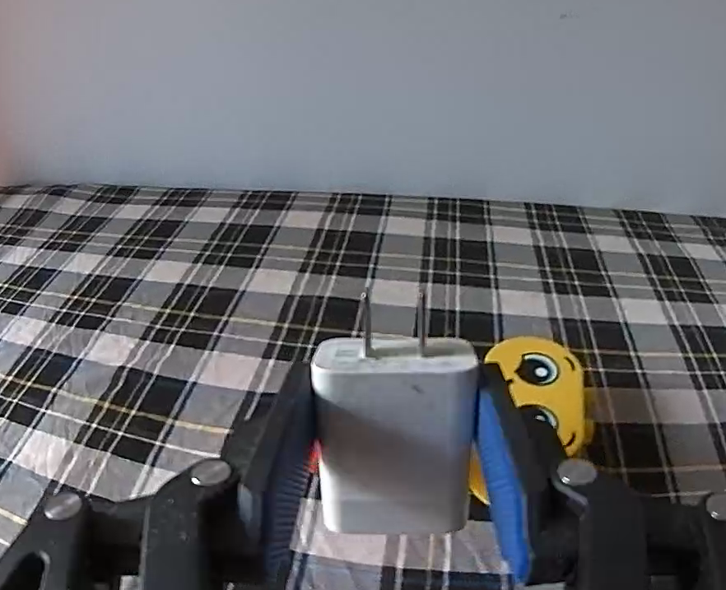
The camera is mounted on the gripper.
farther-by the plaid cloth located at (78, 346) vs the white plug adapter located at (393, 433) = 12.3 centimeters
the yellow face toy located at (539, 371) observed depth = 17.4 centimeters
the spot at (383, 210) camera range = 33.7 centimeters
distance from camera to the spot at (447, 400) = 10.5 centimeters
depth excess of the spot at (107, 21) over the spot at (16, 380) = 9.9 centimeters
